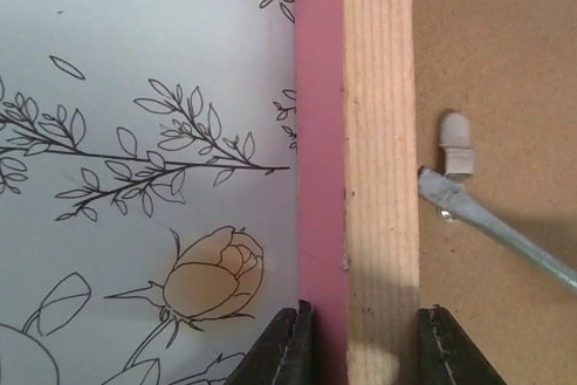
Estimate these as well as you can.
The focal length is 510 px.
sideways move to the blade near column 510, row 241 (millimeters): 34 right
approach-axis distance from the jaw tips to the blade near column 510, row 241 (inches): 1
